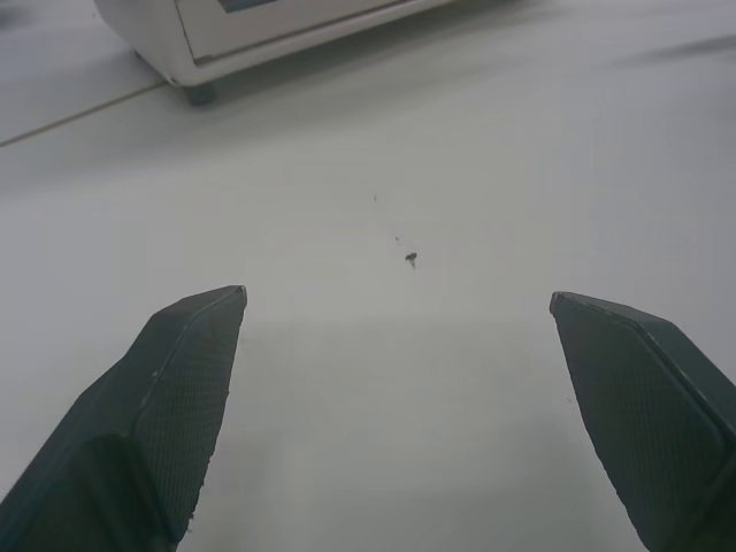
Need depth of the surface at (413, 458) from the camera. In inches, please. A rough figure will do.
4 inches or so.
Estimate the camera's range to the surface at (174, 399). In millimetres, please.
I'd estimate 67 millimetres.
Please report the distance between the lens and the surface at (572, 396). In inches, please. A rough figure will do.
It's roughly 4 inches from the lens.
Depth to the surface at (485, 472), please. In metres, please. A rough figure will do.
0.10 metres from the camera.
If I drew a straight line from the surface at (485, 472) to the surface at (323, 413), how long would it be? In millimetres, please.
42 millimetres or so.
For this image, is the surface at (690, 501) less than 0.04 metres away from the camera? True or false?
False
